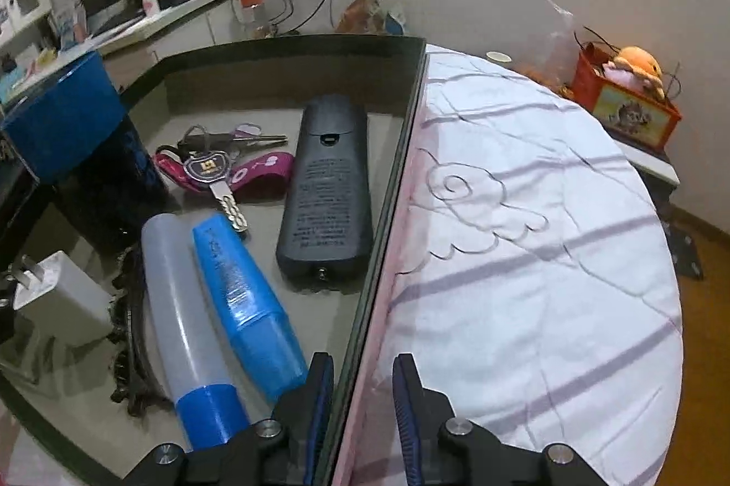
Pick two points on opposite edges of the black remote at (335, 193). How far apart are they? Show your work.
Physical span: about 4.0 cm
Endpoints: (289, 185), (371, 200)
Span in the image = sqrt((371 - 289)^2 + (200 - 185)^2) = 83 px
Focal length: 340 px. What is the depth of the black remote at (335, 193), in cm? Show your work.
Depth = focal length * physical span / span in the image = 340 * 4.0 / 83 = 16.4 cm
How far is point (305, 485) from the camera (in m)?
0.063
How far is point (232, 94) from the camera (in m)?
0.231
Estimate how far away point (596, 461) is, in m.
0.100
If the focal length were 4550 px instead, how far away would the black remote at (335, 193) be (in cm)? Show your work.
Depth = focal length * physical span / span in the image = 4550 * 4.0 / 83 = 219.3 cm
